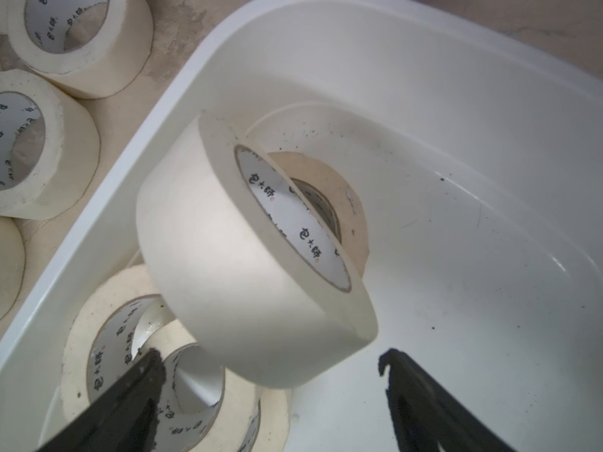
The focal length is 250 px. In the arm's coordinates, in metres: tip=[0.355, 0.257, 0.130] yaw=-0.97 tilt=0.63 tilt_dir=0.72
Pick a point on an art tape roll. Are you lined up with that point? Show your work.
Art tape roll: pixel (92, 69)
Where the gripper would land if lowered straight down: (277, 368)
Error right in the image: about -0.170 m
Error up in the image: about 0.191 m
Image right, in the arm's axes = (cos(yaw), sin(yaw)) = (cos(-0.97), sin(-0.97)) = (0.565, -0.825)
Image up, in the arm's axes = (-sin(yaw), cos(yaw)) = (0.825, 0.565)
Move = error right * image right + error up * image up = -0.170 * (0.565, -0.825) + 0.191 * (0.825, 0.565) = (0.062, 0.248) m
New position = tip + move = (0.355, 0.257) + (0.062, 0.248) = (0.417, 0.505) m
Length of the move = sqrt(0.062^2 + 0.248^2) = 0.256 m
Lined up (within 0.02 m)? 0.256 >= 0.02, so no
